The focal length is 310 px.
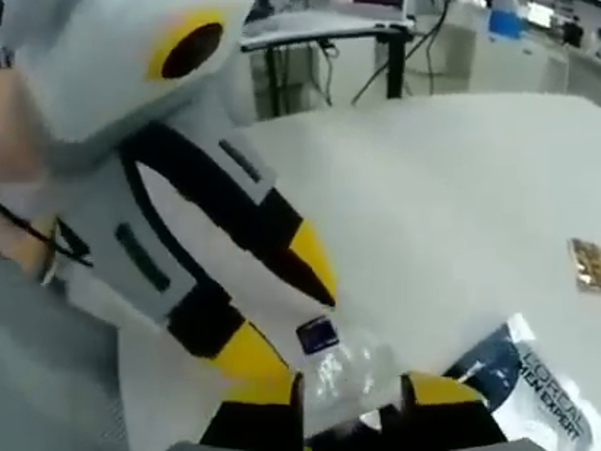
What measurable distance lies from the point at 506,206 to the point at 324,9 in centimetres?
59.7

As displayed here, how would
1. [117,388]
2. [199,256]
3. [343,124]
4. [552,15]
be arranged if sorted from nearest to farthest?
[117,388], [199,256], [343,124], [552,15]

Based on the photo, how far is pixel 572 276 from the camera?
17.5 cm

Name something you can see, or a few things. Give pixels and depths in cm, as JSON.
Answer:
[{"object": "white table", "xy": [505, 207], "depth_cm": 24.6}]

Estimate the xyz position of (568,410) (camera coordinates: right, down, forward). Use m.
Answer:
(0.149, 0.109, 0.102)

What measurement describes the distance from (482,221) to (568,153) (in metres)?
0.275

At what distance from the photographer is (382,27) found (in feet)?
1.219

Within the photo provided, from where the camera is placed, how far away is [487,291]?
18.2 cm

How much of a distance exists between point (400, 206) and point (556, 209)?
174mm

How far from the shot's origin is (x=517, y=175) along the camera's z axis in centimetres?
28.5

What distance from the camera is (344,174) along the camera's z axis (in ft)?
1.003

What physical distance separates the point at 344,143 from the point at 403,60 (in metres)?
0.374

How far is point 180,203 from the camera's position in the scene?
29.7cm

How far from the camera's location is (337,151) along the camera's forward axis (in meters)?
0.344

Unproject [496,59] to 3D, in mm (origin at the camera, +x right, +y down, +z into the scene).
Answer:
(1555, -1435, 1919)

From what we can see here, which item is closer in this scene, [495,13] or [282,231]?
[282,231]

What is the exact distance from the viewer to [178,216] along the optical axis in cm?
28.2

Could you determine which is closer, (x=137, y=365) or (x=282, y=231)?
(x=282, y=231)
